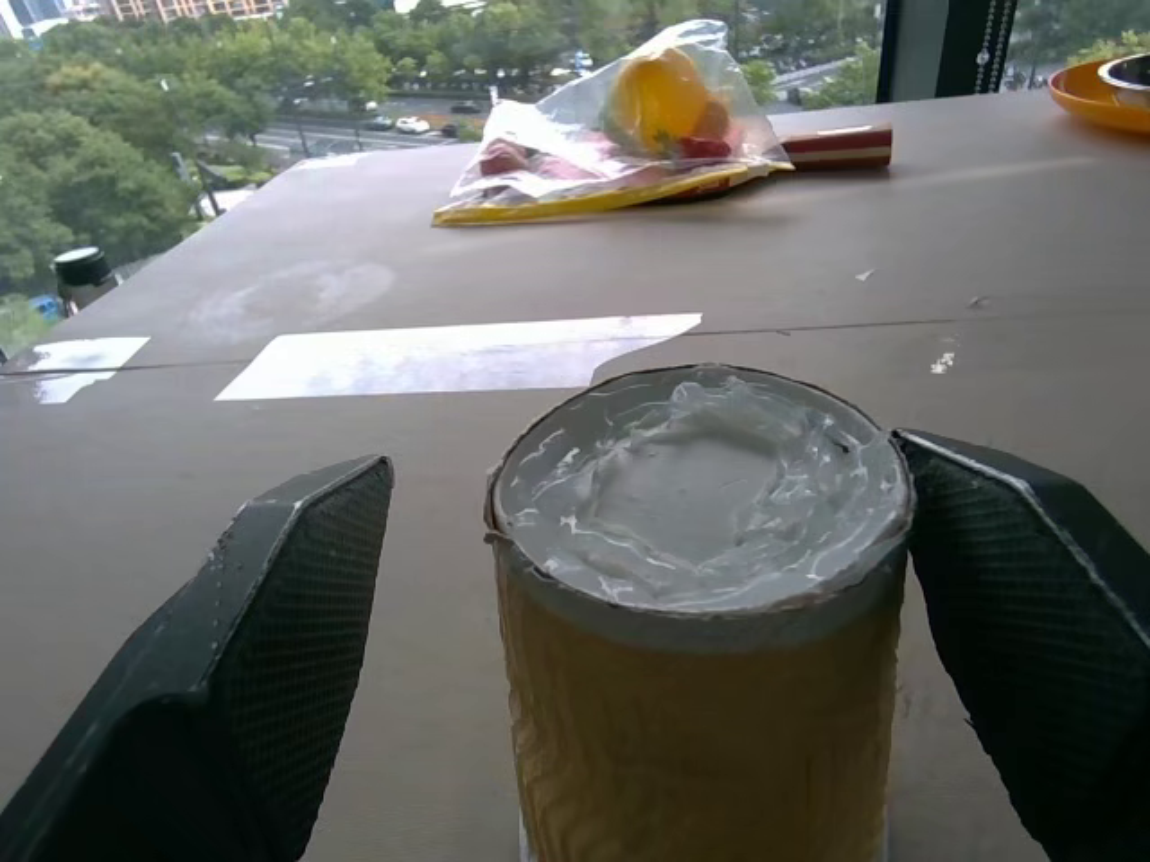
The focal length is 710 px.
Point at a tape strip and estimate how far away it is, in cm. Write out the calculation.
Pixel: (451, 356)
Edges: (243, 371), (640, 349)
Apparent span = √((640 − 243)² + (371 − 349)²) = 398 px
True span ≈ 19.8 cm
Distance = focal length × true span ÷ apparent span = 710 × 19.8 ÷ 398 = 35.3 cm
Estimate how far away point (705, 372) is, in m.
0.103
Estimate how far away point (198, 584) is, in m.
0.064
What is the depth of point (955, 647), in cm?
8.3
